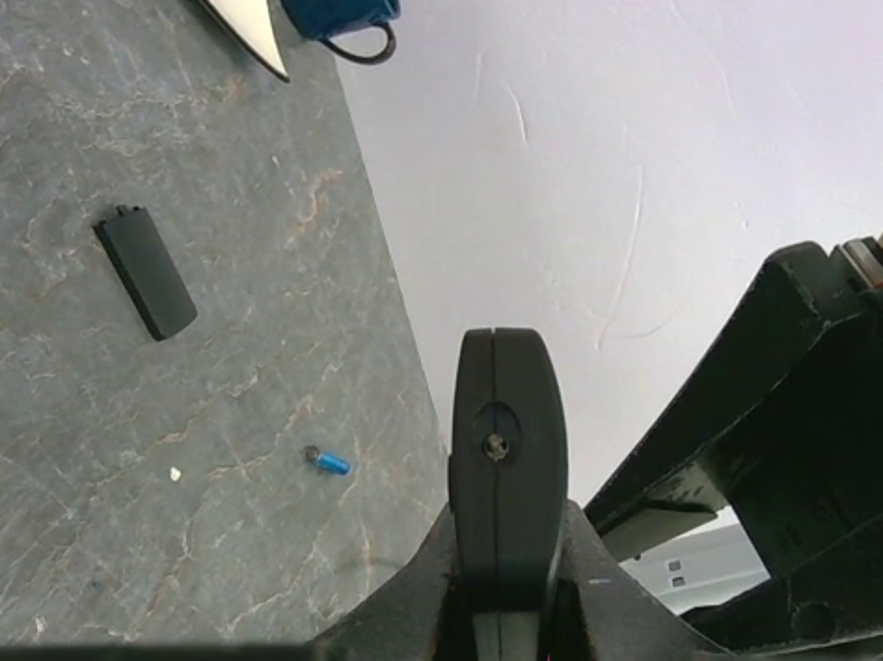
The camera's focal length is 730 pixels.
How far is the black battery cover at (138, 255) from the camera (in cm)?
31.6
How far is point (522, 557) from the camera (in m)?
0.08
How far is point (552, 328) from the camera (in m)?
0.80
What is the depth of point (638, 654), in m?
0.07
